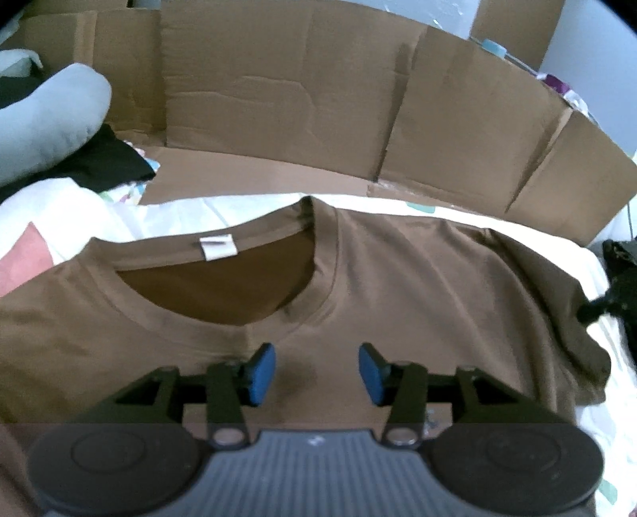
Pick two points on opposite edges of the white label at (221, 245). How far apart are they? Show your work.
Physical size ~ 2.5 cm
Edges: (201, 250), (234, 243)
Apparent size = sqrt((234 - 201)**2 + (250 - 243)**2) = 34 px
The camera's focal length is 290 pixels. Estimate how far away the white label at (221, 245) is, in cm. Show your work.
Distance from the camera = focal length * physical size / apparent size = 290 * 2.5 / 34 = 21.3 cm
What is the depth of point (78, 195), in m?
0.169
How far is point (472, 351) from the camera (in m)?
0.191
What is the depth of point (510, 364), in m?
0.187
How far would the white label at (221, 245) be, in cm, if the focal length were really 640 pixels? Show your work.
Distance from the camera = focal length * physical size / apparent size = 640 * 2.5 / 34 = 47.1 cm
